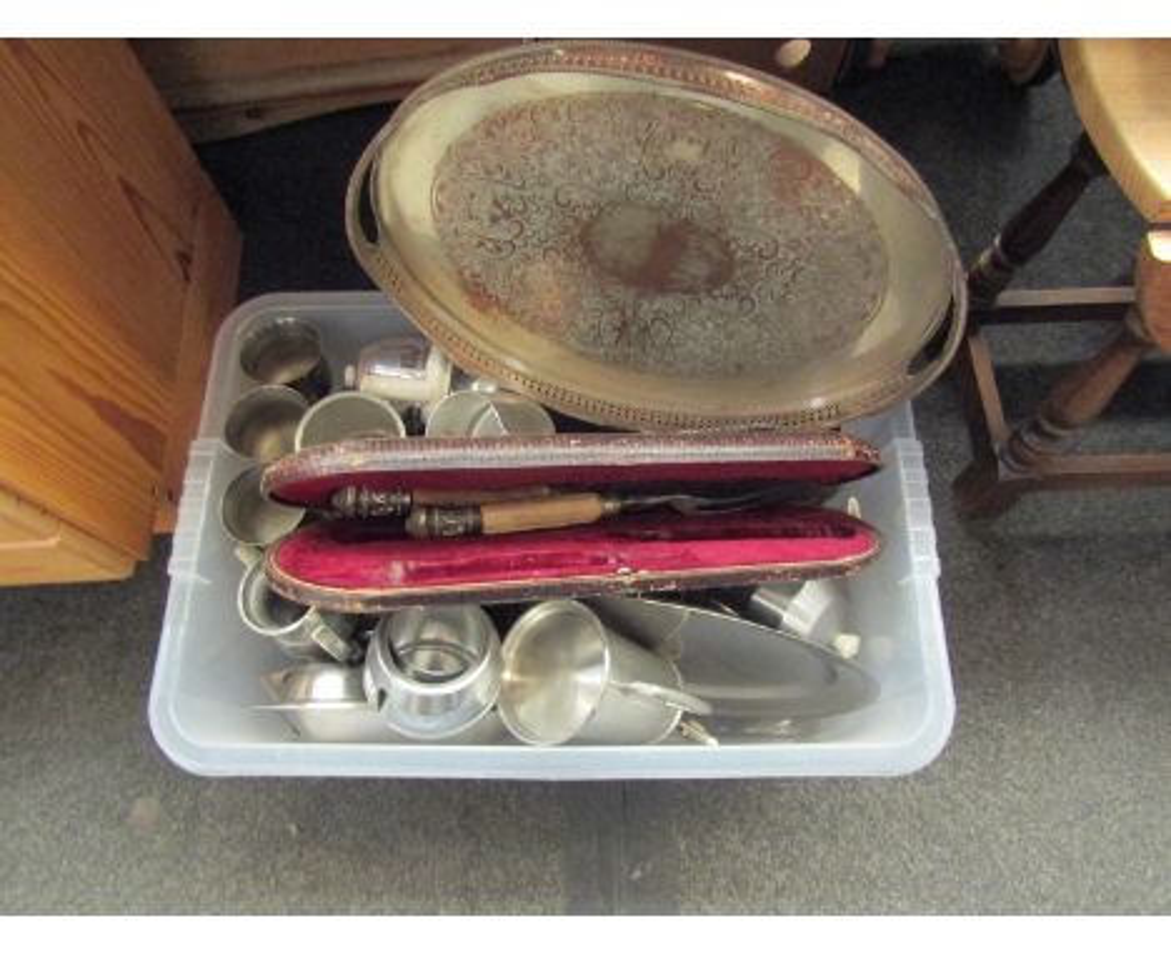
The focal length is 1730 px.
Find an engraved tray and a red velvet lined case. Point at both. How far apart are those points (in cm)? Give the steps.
Engraved tray: at (656, 239), depth ~ 110.6 cm
Red velvet lined case: at (564, 551), depth ~ 107.6 cm
Offset in the image plane ~ 20.7 cm
Depth offset = 110.6 - 107.6 = 3.0 cm
Total distance = sqrt(offset in the image plane**2 + depth offset**2) = sqrt(20.7**2 + 3.0**2) = 20.9 cm
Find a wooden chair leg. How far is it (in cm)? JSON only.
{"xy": [1034, 223], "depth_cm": 134.1}
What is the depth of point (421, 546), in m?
1.07
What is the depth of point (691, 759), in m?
1.17
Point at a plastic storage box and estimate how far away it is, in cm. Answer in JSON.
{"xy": [271, 744], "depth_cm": 118.3}
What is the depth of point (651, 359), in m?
1.21
